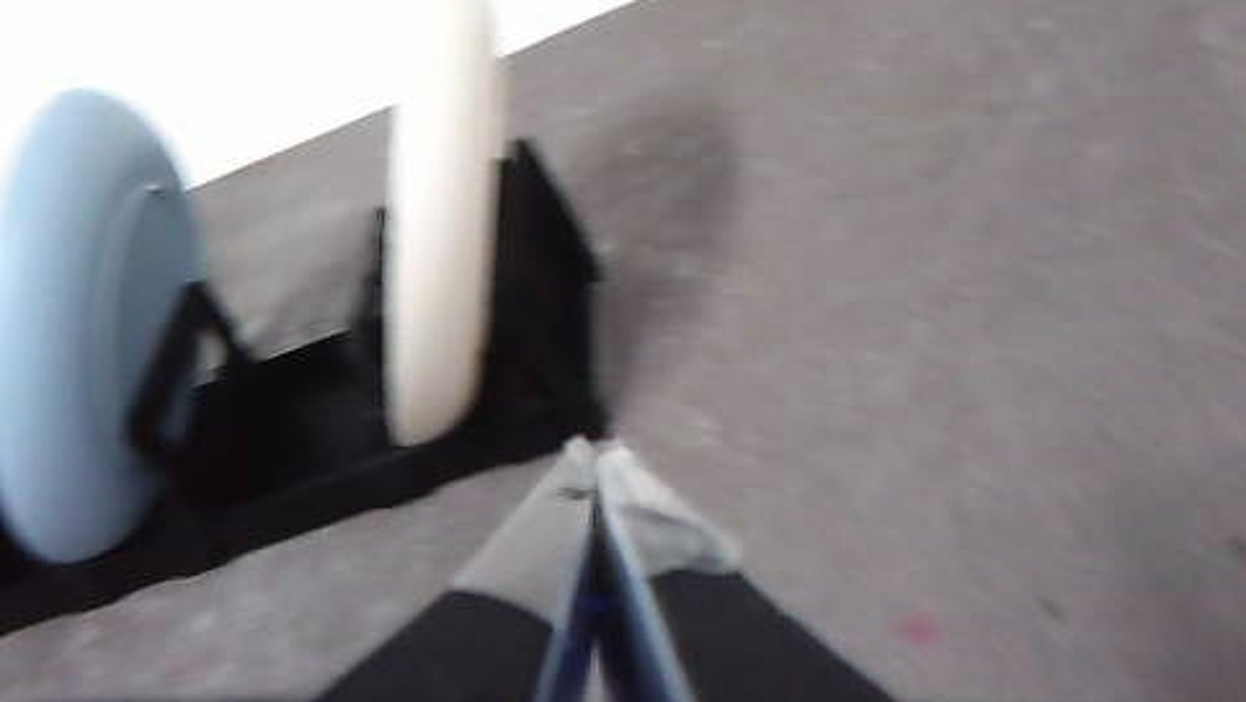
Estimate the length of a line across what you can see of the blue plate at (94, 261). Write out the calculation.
Actual size ≈ 17.8 cm
Edges: (31, 551), (129, 110)
Size in the image = √((129 - 31)² + (551 - 110)²) = 452 px
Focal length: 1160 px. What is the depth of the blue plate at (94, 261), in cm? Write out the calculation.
Distance = focal length · actual size / size in the image = 1160 · 17.8 / 452 = 45.7 cm
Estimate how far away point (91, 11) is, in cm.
79.8
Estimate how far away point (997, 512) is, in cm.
35.4
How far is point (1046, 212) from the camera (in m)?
0.445
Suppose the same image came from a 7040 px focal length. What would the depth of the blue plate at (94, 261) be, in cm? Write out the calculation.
Distance = focal length · actual size / size in the image = 7040 · 17.8 / 452 = 277.2 cm
